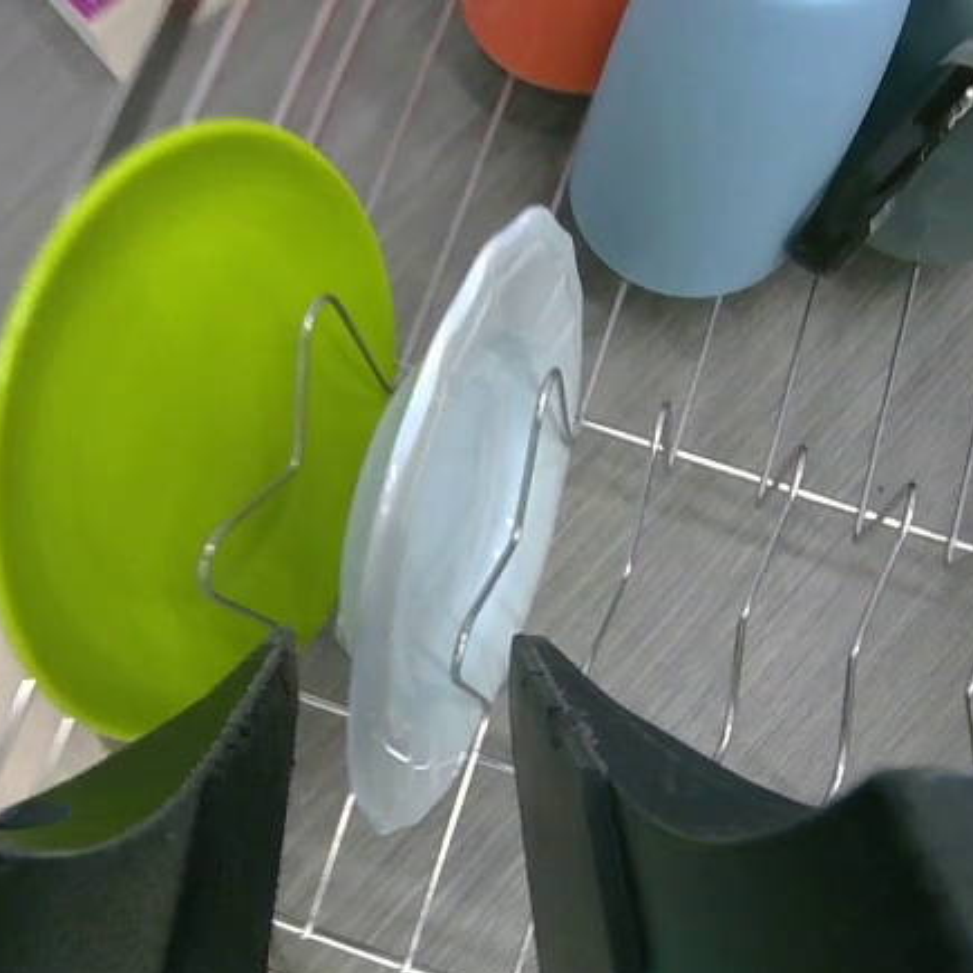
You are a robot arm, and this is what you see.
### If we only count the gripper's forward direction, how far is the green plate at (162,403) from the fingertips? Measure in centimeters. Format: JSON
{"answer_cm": 6.9}

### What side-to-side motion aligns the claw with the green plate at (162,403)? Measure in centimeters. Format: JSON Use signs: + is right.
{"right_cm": -5.7}

